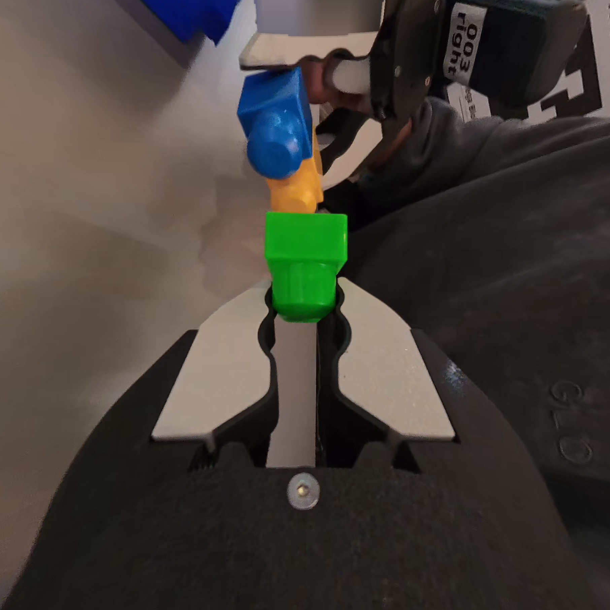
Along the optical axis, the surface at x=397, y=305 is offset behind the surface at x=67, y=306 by 0.19 m.
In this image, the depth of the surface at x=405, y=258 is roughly 0.37 m.
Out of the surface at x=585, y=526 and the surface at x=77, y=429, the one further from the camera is the surface at x=585, y=526.
